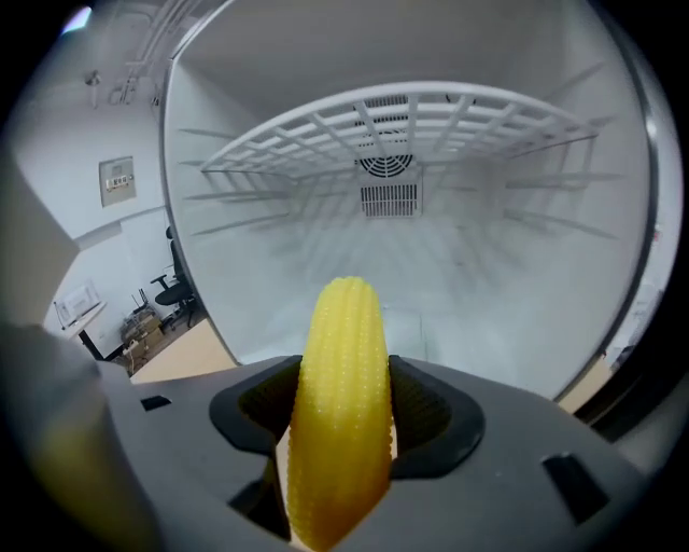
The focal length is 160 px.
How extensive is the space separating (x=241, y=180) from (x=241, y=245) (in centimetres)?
9.0

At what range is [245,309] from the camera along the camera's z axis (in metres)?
0.209

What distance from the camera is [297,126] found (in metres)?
0.104

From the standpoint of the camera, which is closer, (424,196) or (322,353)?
(322,353)

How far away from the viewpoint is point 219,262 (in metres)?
0.170

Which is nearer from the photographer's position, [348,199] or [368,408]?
[368,408]

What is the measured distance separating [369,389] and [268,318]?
215mm

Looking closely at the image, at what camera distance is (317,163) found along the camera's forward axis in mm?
216

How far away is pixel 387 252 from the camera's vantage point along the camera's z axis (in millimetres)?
270

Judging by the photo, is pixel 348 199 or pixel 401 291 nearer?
pixel 348 199

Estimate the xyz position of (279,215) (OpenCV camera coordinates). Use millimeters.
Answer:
(-115, -104, 259)

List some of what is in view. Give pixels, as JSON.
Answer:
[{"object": "wire shelf", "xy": [409, 113]}]

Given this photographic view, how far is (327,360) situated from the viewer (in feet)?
0.284

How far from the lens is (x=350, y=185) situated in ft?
0.806

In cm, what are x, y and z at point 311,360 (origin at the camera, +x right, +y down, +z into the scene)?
(-2.1, 5.1, 9.0)

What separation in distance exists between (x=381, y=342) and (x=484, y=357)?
0.561 feet

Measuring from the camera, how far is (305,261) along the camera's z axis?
333 millimetres

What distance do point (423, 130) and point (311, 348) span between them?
0.688ft
